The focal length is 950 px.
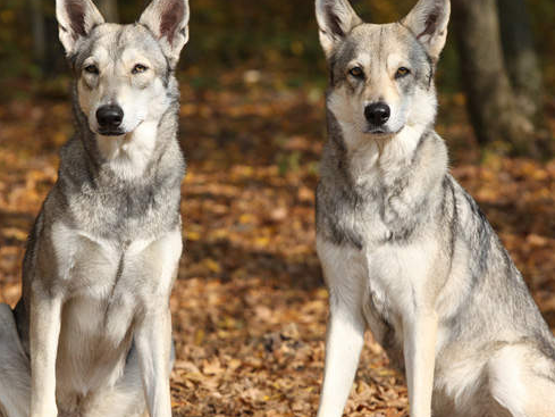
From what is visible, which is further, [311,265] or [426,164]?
[311,265]

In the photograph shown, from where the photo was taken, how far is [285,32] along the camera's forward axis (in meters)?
21.9

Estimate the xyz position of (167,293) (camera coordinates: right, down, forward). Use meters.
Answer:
(-0.61, 0.47, 5.22)

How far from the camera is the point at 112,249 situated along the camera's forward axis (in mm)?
5033

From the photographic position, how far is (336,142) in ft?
17.4

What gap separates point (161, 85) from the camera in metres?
5.29

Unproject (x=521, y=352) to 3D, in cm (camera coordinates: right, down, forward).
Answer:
(139, 82, 544)

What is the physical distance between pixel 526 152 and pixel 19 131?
7757 millimetres

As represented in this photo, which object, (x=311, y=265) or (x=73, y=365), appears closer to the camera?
(x=73, y=365)

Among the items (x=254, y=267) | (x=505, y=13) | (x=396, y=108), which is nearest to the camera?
(x=396, y=108)

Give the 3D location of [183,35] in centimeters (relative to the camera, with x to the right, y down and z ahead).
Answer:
(-54, -99, 551)

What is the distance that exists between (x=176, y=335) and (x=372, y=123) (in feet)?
13.0

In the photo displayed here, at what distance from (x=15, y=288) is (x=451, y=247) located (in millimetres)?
5280

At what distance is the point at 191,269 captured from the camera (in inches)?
399

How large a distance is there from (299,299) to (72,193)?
4578 mm

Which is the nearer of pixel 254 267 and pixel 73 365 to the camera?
pixel 73 365

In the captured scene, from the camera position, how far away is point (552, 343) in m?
5.67

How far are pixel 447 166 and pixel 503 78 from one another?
8112mm

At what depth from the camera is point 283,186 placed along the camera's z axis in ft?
41.7

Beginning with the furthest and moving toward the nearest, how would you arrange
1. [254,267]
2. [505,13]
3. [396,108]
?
1. [505,13]
2. [254,267]
3. [396,108]

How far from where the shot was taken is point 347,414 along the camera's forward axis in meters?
6.69

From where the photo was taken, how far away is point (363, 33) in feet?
17.5

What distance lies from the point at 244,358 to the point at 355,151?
3194mm
